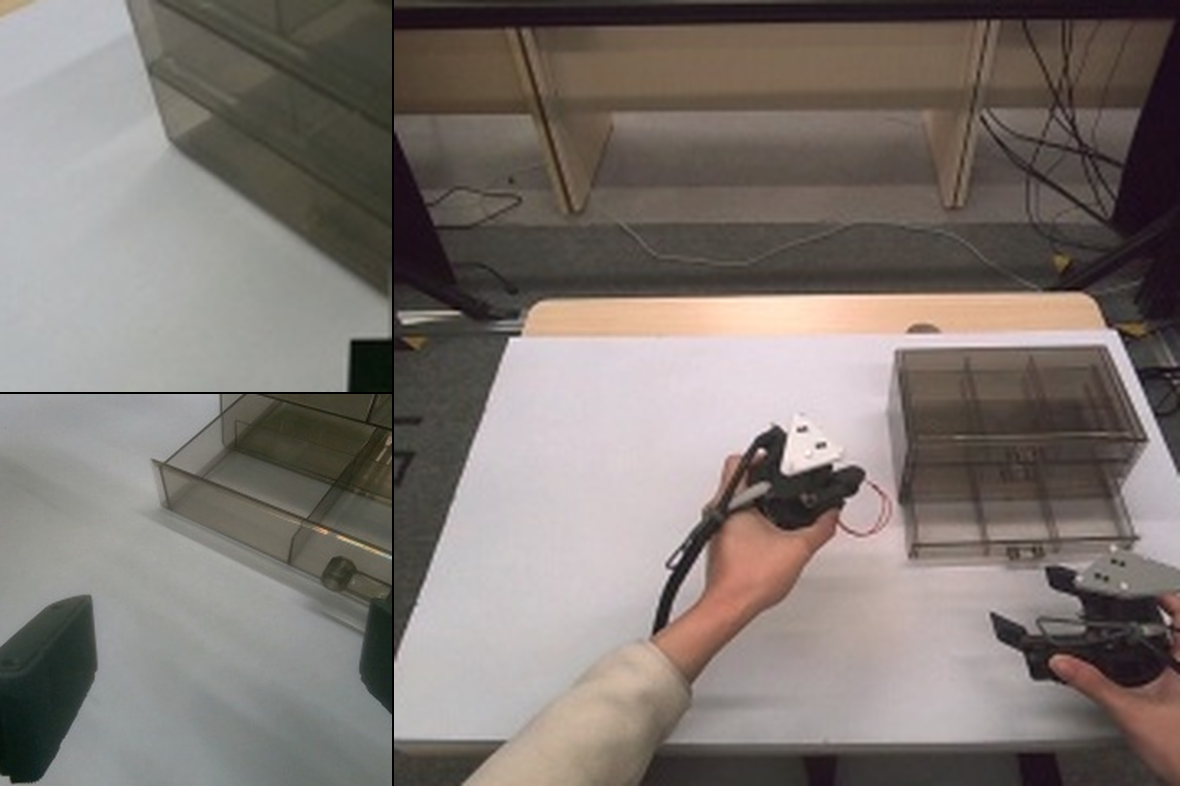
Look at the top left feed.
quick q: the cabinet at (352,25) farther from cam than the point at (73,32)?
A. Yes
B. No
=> B
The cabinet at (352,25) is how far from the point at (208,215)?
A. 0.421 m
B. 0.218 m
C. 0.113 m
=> C
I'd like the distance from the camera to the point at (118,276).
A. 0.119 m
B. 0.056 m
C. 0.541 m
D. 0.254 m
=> D
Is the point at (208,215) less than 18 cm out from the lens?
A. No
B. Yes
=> A
